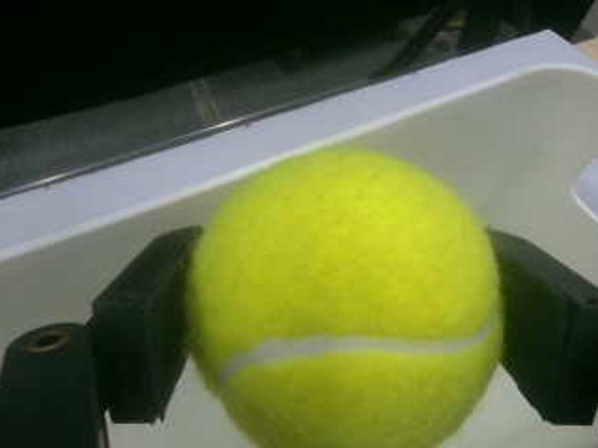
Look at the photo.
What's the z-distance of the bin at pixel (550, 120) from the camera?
14.6 cm

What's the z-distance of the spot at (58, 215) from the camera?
21.9 cm

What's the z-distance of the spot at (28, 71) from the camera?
93.0 cm

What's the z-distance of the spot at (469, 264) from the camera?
7.2 cm

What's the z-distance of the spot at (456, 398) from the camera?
7.0 cm

